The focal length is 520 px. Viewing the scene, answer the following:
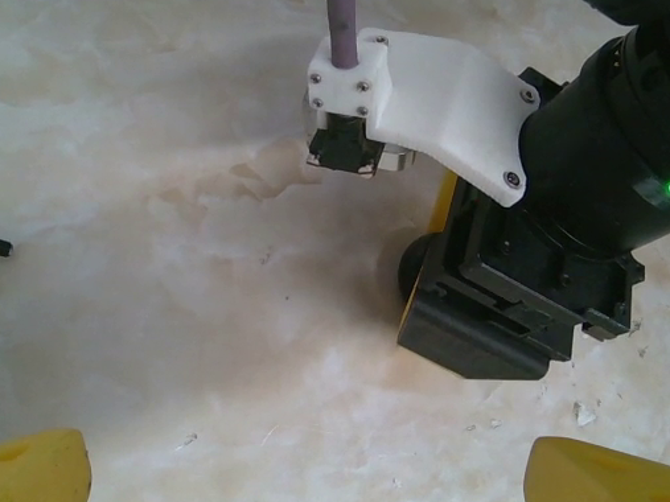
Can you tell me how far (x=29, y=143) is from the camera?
0.204 m

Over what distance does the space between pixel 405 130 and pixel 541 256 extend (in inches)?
2.34

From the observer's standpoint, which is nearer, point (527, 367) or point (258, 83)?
point (527, 367)

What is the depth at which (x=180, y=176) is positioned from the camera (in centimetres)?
22.9

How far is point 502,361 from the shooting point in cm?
19.6

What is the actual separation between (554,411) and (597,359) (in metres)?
0.050

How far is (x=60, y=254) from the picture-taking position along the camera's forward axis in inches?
7.74

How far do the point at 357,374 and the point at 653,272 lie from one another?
0.792ft

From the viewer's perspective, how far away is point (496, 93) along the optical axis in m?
0.181

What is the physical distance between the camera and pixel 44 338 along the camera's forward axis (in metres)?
0.185

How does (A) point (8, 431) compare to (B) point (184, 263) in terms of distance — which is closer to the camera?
(A) point (8, 431)

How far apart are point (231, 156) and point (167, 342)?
3.64 inches

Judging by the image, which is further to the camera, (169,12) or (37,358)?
(169,12)

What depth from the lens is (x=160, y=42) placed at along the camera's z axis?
0.807ft

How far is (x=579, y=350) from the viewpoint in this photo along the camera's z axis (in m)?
0.306

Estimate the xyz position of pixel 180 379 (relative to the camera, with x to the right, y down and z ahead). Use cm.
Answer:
(-6.2, 5.1, 20.2)

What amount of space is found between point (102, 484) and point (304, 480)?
79 mm

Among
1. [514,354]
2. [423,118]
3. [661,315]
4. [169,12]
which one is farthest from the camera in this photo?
[661,315]

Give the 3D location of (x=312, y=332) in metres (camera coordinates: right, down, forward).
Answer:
(-0.010, 0.037, 0.235)

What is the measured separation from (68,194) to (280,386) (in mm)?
118

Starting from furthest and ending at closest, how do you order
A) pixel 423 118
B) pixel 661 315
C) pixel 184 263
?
pixel 661 315 → pixel 184 263 → pixel 423 118

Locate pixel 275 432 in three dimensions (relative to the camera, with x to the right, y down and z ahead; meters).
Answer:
(-0.025, 0.076, 0.213)

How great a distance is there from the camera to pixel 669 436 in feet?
1.042
